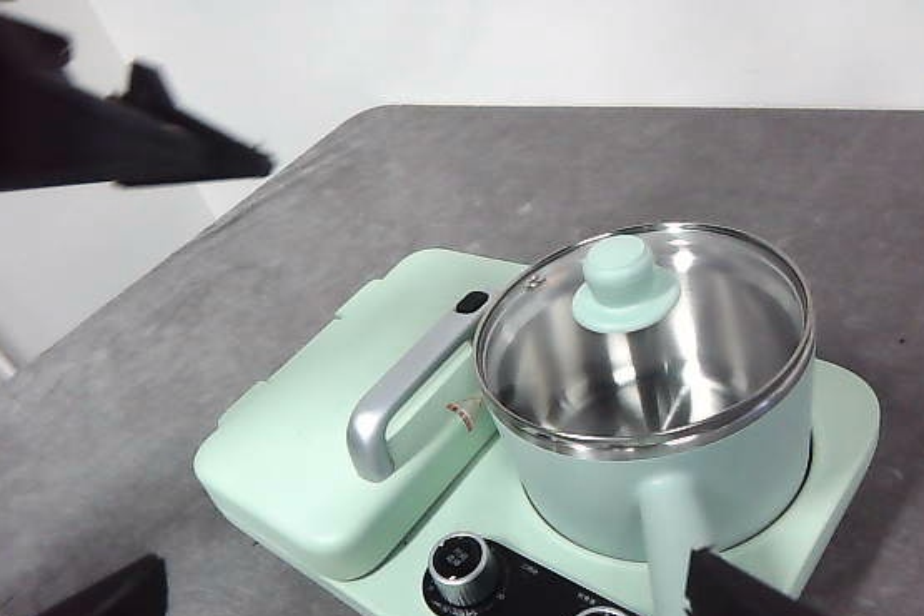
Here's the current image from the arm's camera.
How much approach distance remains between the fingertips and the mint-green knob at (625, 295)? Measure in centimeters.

22.3 cm from the fingertips.

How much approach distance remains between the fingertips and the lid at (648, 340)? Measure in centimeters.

22.6 cm from the fingertips.

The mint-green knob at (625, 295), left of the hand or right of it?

right

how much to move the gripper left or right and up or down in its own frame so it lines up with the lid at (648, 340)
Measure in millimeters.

Go 101 mm right and 28 mm down.

